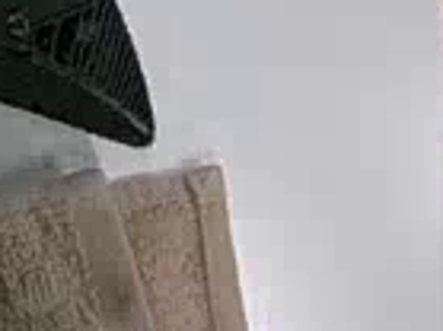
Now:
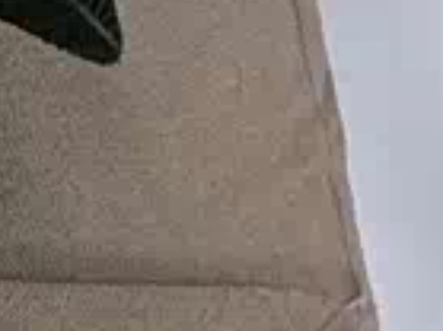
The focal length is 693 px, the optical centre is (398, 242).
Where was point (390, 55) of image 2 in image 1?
out of view
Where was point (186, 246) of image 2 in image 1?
out of view
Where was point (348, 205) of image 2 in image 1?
out of view
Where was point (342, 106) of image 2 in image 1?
out of view
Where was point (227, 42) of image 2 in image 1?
out of view
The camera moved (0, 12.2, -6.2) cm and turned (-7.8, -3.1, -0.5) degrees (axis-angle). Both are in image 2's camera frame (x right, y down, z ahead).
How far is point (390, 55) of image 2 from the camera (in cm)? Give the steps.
Same point in image 1: out of view, so can't triangulate
Depth by eye ≈ 39.1 cm
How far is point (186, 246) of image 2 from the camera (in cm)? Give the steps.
Same point in image 1: out of view, so can't triangulate
Depth by eye ≈ 29.6 cm
